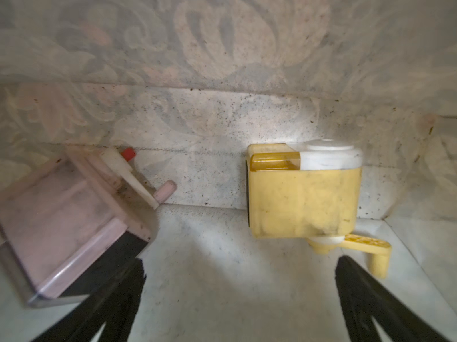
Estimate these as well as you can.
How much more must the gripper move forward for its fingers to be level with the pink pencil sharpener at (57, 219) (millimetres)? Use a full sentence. The approach-axis offset between the TCP and the pink pencil sharpener at (57, 219) is 26 millimetres.
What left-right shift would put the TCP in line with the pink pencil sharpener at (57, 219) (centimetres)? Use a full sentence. The lateral offset of the pink pencil sharpener at (57, 219) from the gripper fingertips is 10.9 centimetres left.
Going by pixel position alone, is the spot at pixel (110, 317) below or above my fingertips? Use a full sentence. In the photo, the spot at pixel (110, 317) is below the fingertips.
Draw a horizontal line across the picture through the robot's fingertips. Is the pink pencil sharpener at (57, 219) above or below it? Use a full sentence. The pink pencil sharpener at (57, 219) appears above the robot's fingertips in the picture.
